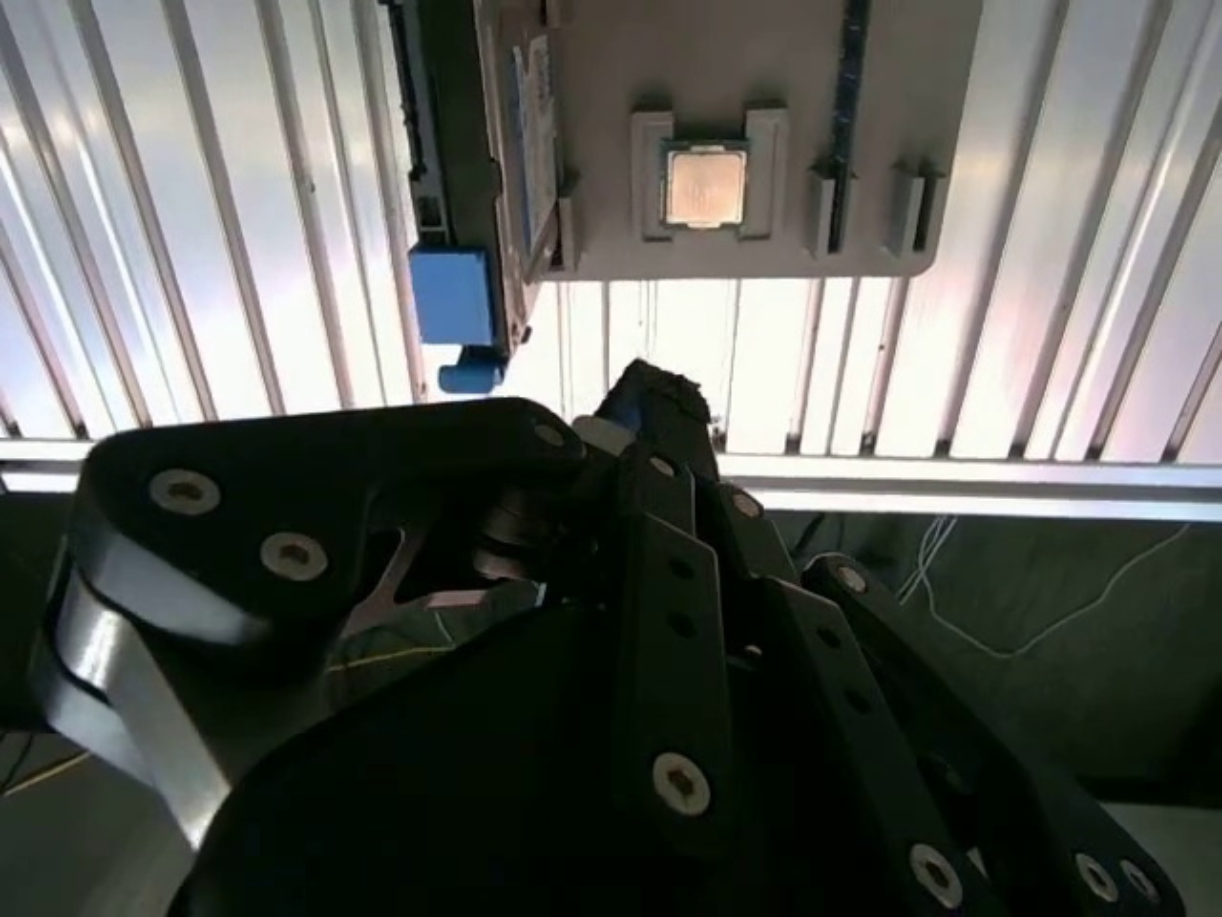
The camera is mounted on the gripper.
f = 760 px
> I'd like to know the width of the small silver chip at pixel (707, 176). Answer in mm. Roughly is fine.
approx. 32 mm
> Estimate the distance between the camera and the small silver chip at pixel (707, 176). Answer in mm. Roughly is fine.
approx. 317 mm
